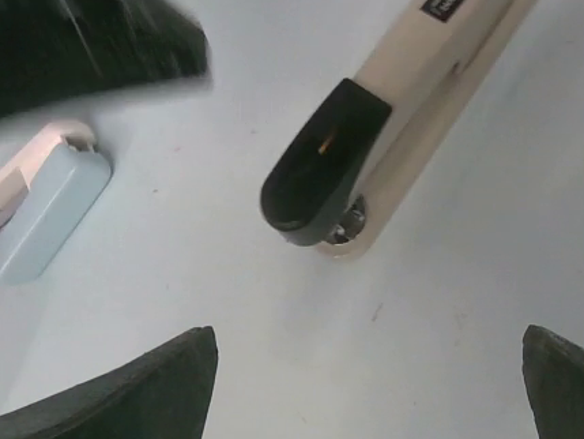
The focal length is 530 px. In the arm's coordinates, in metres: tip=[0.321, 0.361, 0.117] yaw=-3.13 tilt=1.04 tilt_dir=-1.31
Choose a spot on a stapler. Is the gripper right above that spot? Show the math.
Stapler: pixel (345, 173)
Going straight down, the gripper lands at: (453, 336)
Gap right in the picture ≈ -0.028 m
Gap up in the picture ≈ 0.062 m
Picture right, in the arm's axes = (cos(yaw), sin(yaw)) = (cos(-3.13), sin(-3.13)) = (-1.000, -0.012)
Picture up, in the arm's axes = (-sin(yaw), cos(yaw)) = (0.012, -1.000)
Move = gap right × picture right + gap up × picture up = -0.028 × (-1.000, -0.012) + 0.062 × (0.012, -1.000) = (0.029, -0.062) m
New position = tip + move = (0.321, 0.361) + (0.029, -0.062) = (0.350, 0.299) m
Length of the move = √(0.029² + (-0.062)²) = 0.068 m
Lined up (within 0.02 m)? 0.068 ≥ 0.02, so no
